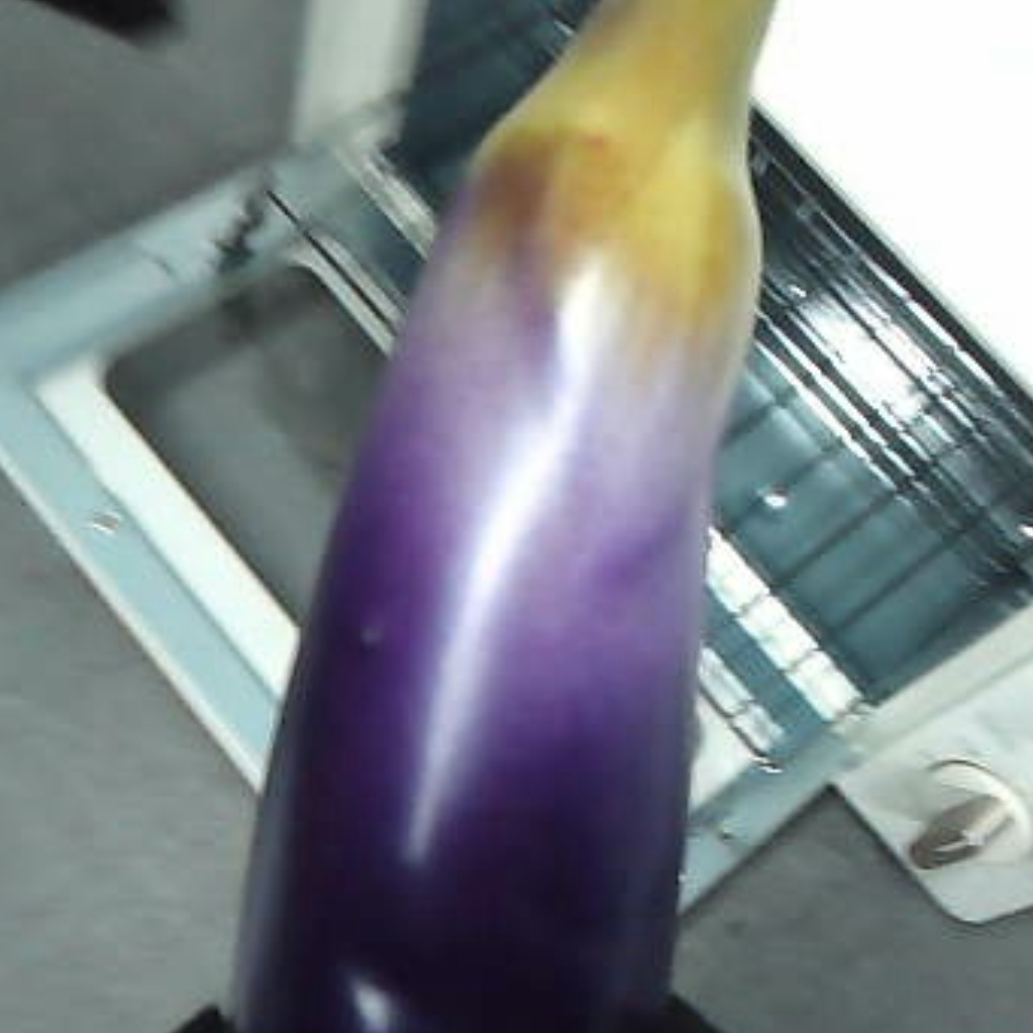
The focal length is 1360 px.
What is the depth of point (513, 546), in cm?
9.3
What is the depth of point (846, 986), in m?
0.464
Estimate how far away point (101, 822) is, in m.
0.434
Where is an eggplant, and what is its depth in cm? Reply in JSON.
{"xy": [486, 846], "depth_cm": 9.1}
